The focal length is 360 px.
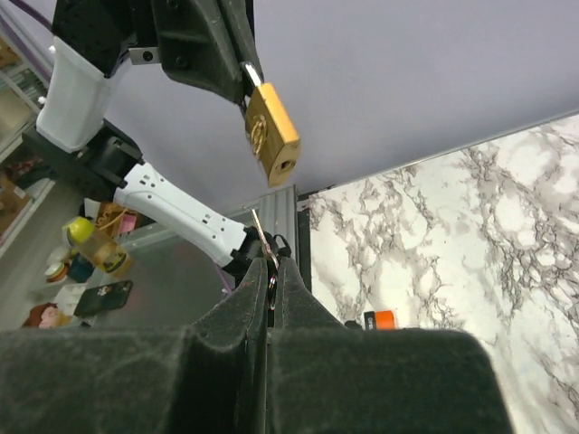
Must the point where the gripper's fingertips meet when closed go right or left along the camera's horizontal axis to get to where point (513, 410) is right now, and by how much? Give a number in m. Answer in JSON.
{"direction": "right", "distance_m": 0.262}

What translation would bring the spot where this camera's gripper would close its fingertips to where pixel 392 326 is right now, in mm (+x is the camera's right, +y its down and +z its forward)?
(150, 136, 361)

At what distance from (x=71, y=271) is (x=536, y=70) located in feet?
7.884

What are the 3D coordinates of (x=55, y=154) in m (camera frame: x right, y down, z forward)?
(-0.301, -0.083, 0.448)

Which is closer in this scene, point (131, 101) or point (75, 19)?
point (75, 19)

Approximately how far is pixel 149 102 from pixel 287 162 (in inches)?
25.40

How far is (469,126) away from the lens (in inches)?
29.11

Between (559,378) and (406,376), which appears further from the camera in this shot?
(559,378)

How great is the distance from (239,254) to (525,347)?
1.320 feet

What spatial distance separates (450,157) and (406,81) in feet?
0.582

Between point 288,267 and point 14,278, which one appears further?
point 14,278

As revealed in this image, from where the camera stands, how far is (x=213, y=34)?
0.167 m

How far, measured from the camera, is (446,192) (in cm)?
66.0

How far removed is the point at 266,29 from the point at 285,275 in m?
0.602

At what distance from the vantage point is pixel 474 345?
0.034 meters

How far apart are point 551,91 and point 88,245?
1.039 meters

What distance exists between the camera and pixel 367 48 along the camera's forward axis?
2.076 ft

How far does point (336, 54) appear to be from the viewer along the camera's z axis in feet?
2.100

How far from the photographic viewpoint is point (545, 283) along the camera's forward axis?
0.483 metres

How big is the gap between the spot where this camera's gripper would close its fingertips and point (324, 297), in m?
0.483

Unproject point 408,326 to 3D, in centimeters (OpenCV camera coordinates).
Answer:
(17.1, 15.9, 52.0)

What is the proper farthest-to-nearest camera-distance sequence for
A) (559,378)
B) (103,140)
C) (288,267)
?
(103,140)
(559,378)
(288,267)

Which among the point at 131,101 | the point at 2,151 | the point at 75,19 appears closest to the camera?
the point at 75,19

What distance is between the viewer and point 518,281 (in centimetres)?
49.8

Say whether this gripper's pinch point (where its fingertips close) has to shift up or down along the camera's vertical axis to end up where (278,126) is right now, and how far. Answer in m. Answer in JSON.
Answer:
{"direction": "up", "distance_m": 0.057}

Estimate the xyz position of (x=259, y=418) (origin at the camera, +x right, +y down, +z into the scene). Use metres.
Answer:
(-0.007, 0.040, 0.071)

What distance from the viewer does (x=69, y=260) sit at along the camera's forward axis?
2245mm
